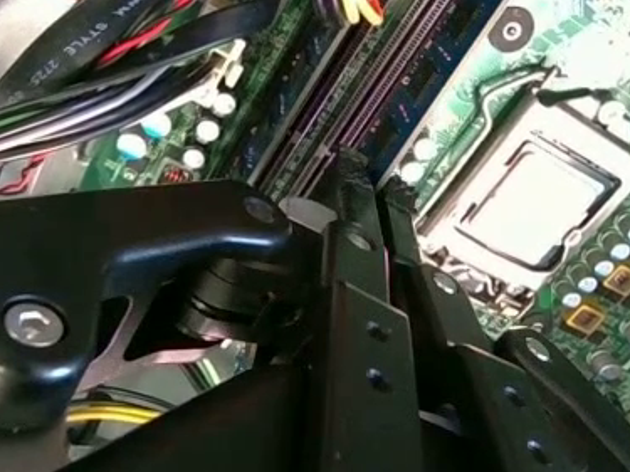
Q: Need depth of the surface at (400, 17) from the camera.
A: ~16.6 centimetres
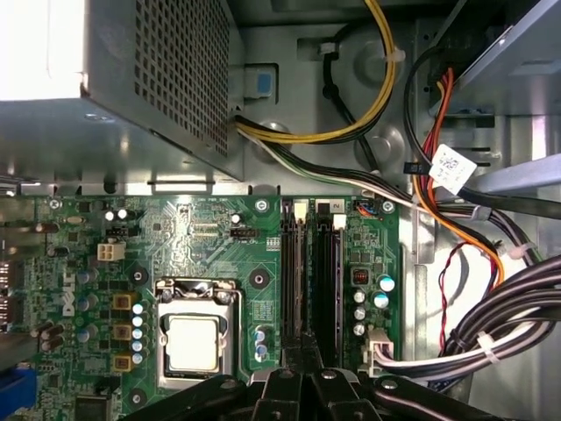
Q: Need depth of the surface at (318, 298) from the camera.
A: ~19.5 centimetres
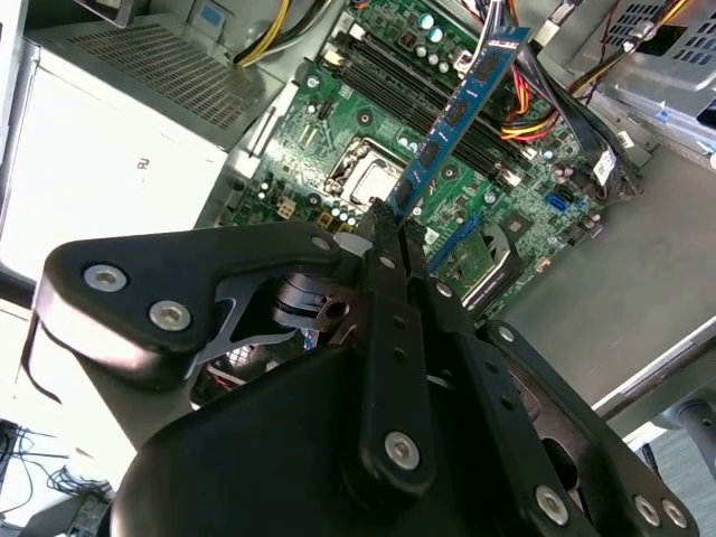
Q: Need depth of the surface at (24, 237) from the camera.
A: ~20.7 centimetres
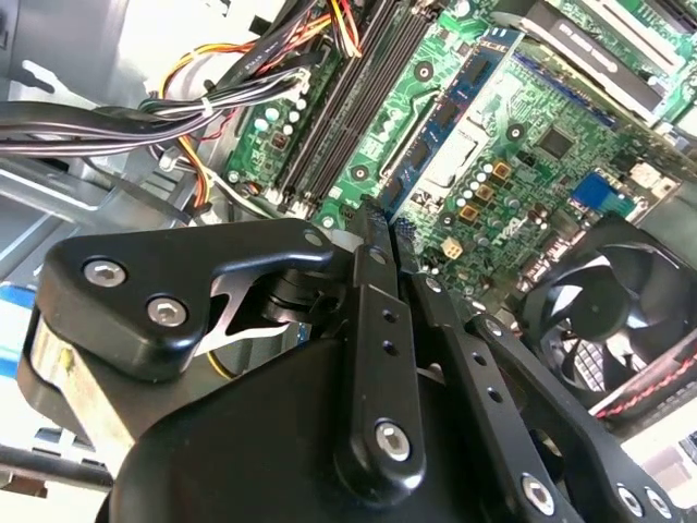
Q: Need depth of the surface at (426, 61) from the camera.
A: ~25.5 centimetres
